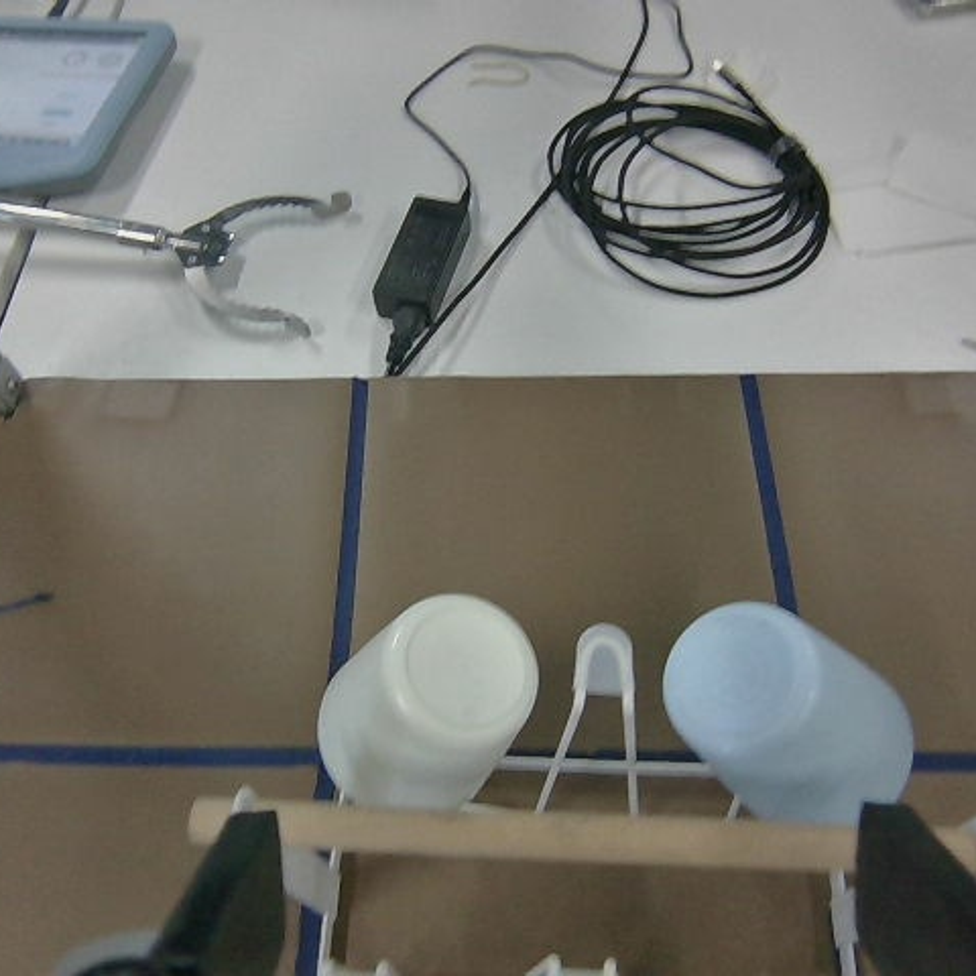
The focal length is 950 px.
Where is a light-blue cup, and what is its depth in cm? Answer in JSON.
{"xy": [800, 726], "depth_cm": 32.7}
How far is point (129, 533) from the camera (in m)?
0.538
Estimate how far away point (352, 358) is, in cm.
69.1
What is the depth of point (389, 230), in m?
0.757
